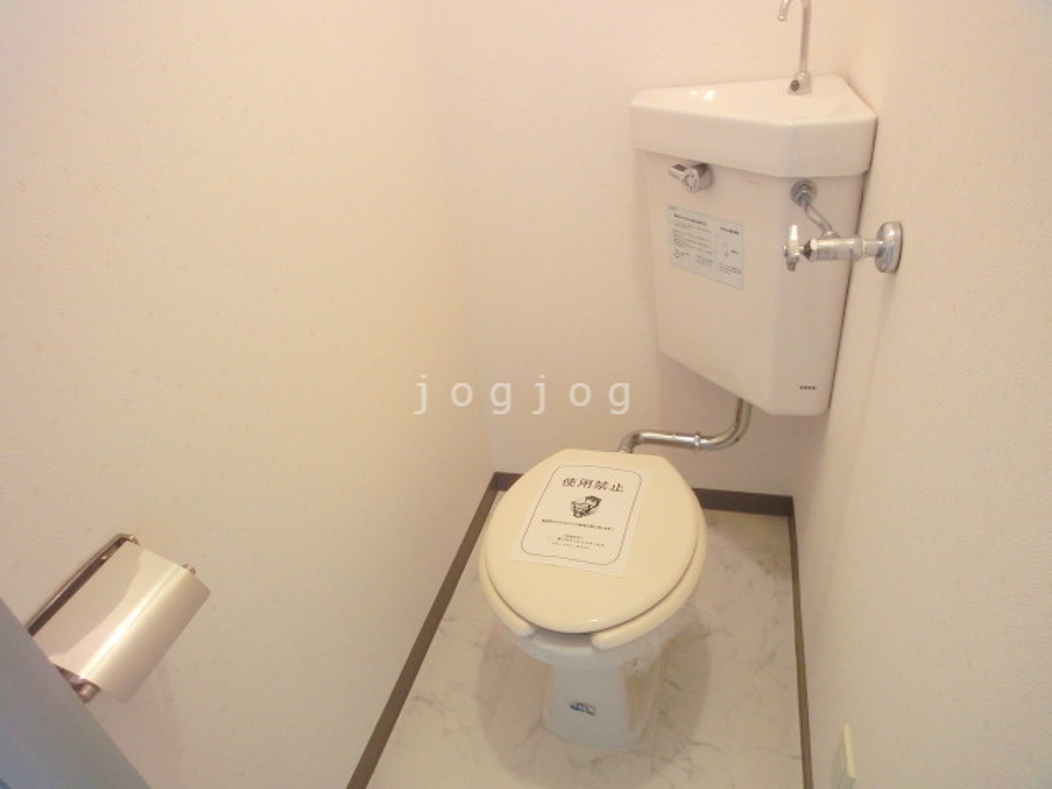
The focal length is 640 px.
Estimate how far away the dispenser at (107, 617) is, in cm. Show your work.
Opposite edges: (70, 686), (191, 567)
True size ~ 15.4 cm
Size in pixels = sqrt((191 - 70)**2 + (686 - 567)**2) = 170 px
Depth = focal length * true size / size in pixels = 640 * 15.4 / 170 = 58.0 cm
